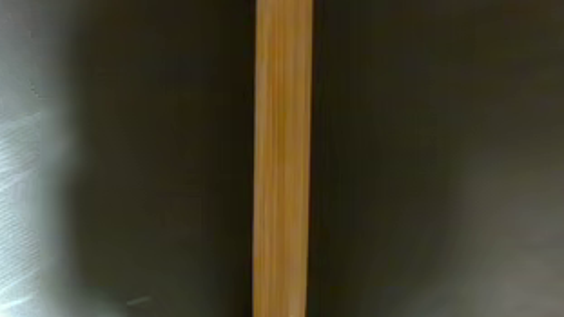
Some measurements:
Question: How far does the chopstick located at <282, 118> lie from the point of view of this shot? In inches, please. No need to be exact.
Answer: 3in

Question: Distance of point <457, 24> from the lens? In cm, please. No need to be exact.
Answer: 8cm

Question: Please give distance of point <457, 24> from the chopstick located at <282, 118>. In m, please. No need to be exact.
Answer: 0.03m

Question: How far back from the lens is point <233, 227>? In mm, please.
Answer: 86mm

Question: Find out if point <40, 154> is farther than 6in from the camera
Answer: no

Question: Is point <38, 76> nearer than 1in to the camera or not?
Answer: no

